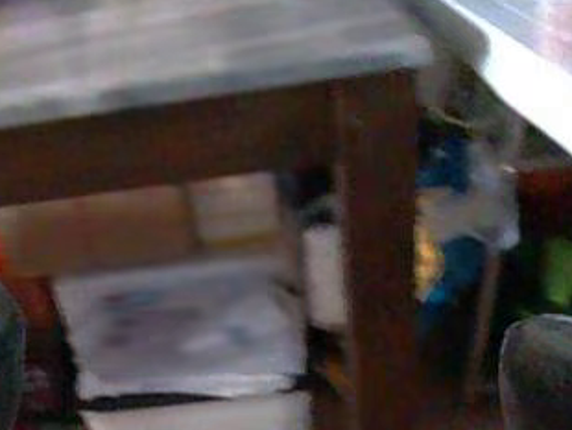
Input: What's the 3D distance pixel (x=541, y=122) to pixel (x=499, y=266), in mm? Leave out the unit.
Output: 605
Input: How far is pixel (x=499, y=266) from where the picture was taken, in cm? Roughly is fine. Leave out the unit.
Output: 107
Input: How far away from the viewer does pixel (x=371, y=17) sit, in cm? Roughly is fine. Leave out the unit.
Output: 63
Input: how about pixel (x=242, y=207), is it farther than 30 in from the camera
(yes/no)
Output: yes
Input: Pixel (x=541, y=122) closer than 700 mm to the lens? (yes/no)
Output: yes
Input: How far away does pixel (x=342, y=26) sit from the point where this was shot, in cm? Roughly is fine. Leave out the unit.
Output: 61
